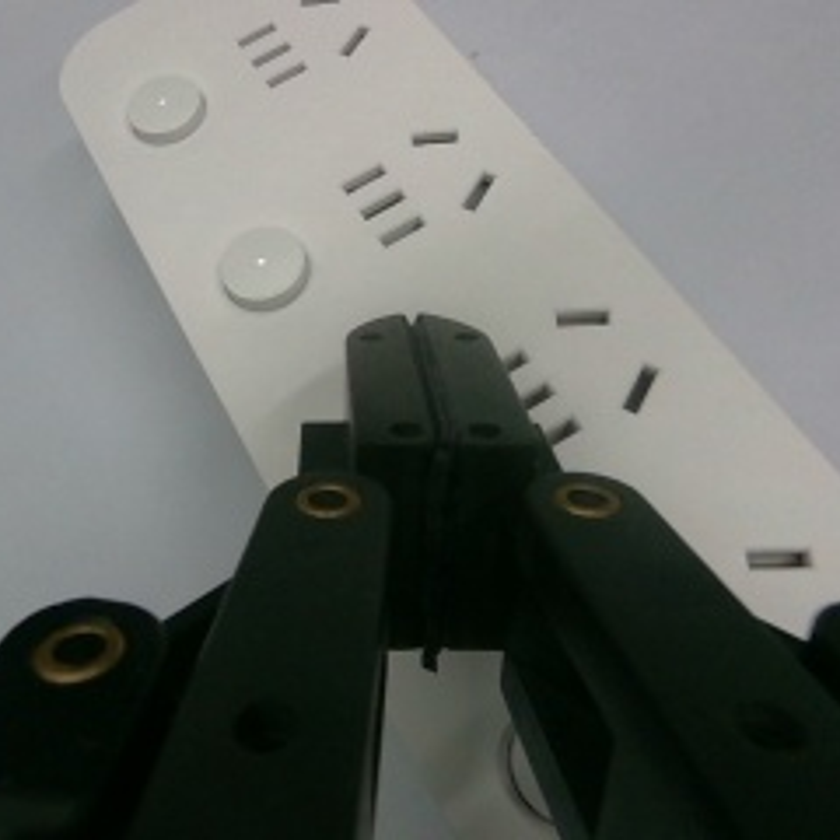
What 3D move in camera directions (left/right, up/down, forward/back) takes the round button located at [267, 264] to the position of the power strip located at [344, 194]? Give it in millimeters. Right by 12 mm; up by 13 mm; forward by 6 mm.
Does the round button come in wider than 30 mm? No.
